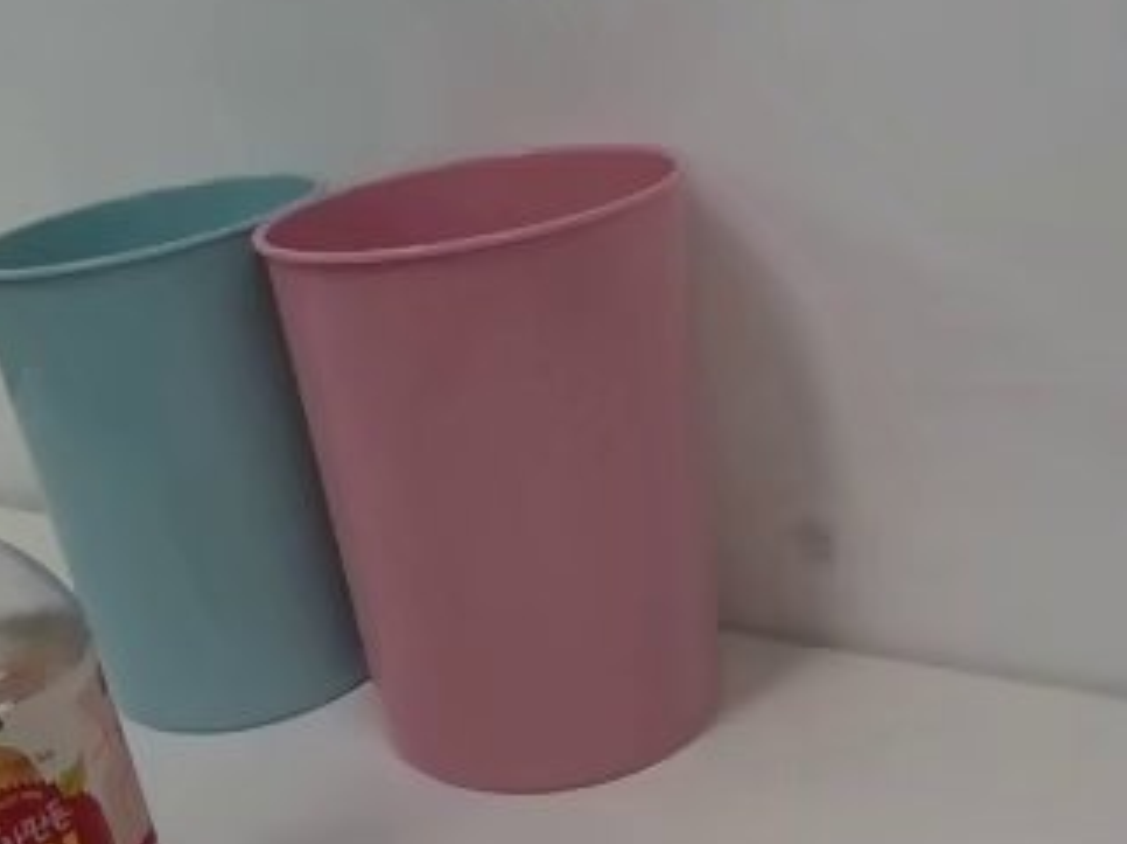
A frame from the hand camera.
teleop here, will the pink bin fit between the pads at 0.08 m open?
no
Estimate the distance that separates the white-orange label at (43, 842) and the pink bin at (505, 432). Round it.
0.20 m
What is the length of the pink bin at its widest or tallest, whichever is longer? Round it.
0.26 m
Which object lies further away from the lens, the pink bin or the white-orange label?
the pink bin
